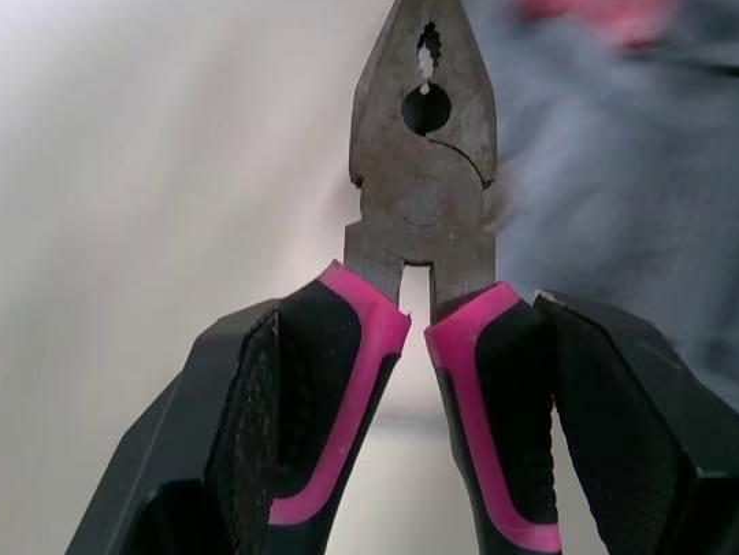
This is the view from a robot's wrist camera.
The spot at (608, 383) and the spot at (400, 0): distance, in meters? approximately 0.082 meters
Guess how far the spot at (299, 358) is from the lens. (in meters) approximately 0.091 meters
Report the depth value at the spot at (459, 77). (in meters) approximately 0.104 meters
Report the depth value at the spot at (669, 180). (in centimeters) approximately 23.2 centimeters
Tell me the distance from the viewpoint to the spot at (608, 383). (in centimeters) approximately 7.3 centimeters
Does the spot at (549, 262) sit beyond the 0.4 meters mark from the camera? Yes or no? no
